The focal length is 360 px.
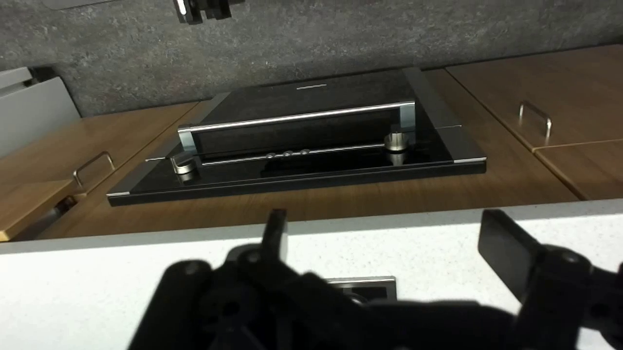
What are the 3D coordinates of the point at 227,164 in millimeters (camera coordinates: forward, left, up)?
(642, 154, 21)

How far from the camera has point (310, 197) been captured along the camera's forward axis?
535mm

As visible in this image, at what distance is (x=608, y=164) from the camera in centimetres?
47.1

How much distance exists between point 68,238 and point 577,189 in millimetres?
664

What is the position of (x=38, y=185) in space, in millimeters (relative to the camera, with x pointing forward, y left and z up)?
(651, 501, -17)

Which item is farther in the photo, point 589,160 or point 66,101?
point 66,101

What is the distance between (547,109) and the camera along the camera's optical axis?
26.19 inches

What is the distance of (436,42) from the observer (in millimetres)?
1113

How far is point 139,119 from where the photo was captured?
1.098 metres

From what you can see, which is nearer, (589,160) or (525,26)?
(589,160)

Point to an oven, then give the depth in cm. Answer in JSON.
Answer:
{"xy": [297, 138], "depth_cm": 68.8}

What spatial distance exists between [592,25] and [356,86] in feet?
2.466

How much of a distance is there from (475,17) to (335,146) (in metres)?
0.756

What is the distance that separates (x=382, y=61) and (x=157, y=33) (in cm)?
76.7

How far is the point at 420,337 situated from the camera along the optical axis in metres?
0.082

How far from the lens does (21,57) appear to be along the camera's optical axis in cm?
130.0

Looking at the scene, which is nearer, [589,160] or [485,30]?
[589,160]

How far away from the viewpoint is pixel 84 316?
529 millimetres
